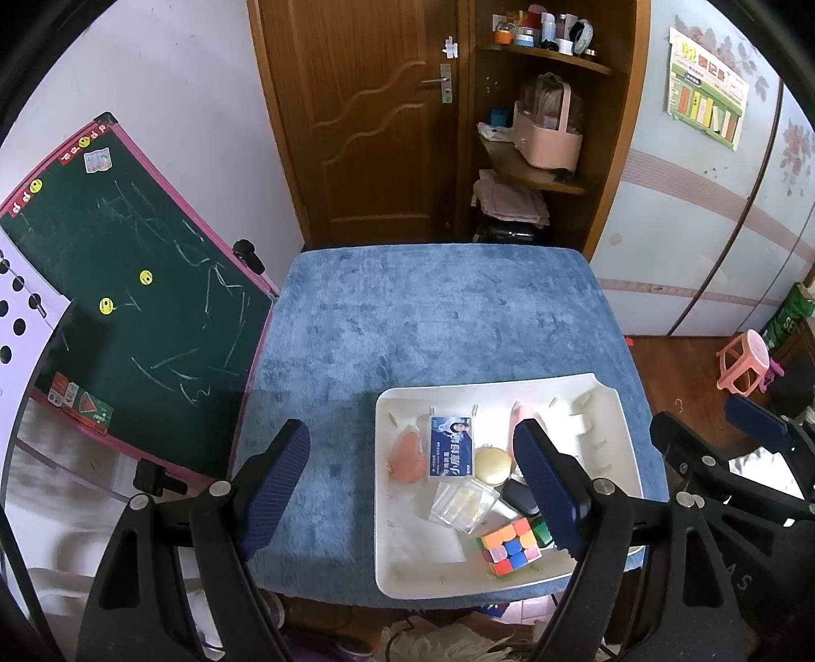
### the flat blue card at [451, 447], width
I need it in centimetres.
5.1

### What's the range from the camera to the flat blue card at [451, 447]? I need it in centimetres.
35.6

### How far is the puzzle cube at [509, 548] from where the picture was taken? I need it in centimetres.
26.4

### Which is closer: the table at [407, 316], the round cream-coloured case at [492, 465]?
round cream-coloured case

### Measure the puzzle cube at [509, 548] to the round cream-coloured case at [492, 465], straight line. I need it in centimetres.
11.1

